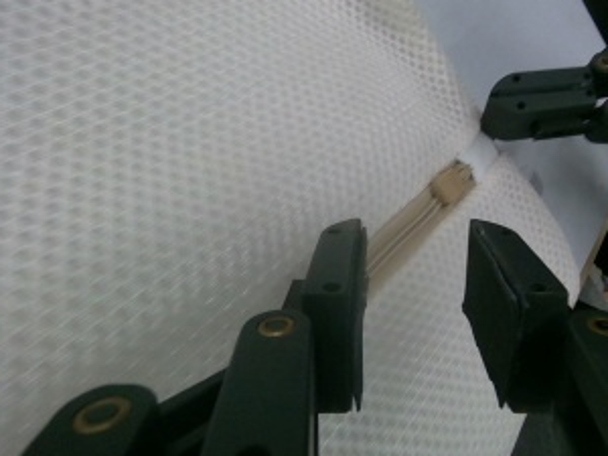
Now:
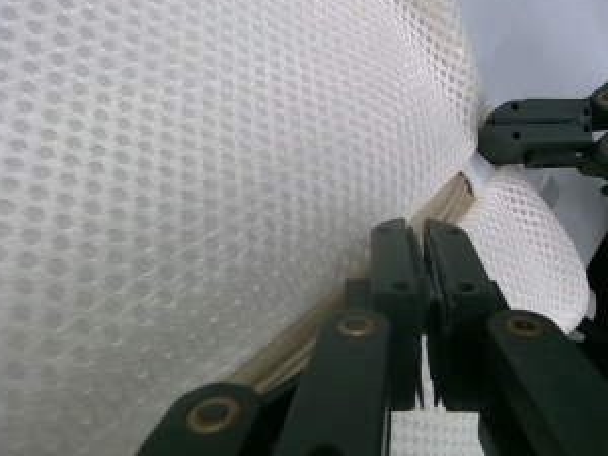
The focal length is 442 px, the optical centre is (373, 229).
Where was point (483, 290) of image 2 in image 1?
on the gripper
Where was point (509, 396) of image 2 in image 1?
on the gripper
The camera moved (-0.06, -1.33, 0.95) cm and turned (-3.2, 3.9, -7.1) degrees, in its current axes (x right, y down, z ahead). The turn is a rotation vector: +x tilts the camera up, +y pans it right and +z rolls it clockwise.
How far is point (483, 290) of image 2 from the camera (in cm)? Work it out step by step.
Match in image 1: it moves with the camera, so can't triangulate
Estimated depth ~ 7.7 cm
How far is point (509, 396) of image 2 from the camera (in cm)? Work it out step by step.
Match in image 1: it moves with the camera, so can't triangulate
Estimated depth ~ 6.2 cm
